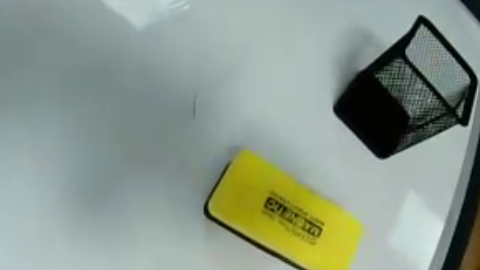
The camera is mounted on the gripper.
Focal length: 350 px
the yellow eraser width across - 5.0 centimetres
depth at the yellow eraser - 22.2 centimetres
